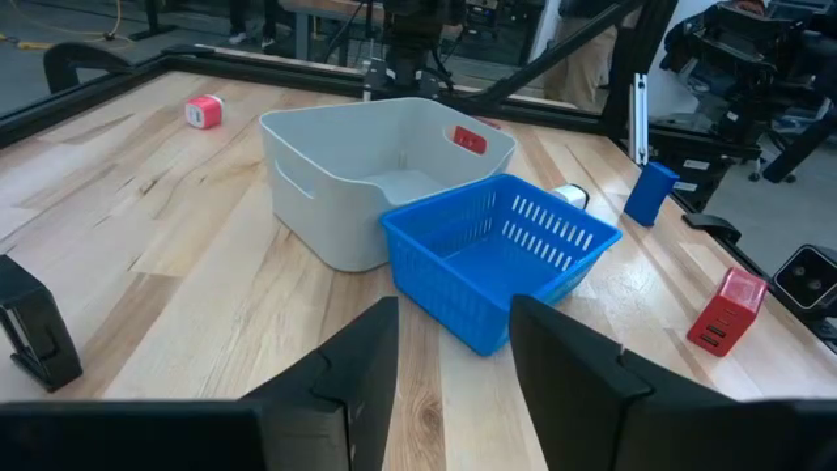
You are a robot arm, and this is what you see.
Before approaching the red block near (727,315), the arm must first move 20.6cm right and 9.6cm down.
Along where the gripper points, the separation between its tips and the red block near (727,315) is 16.4cm.
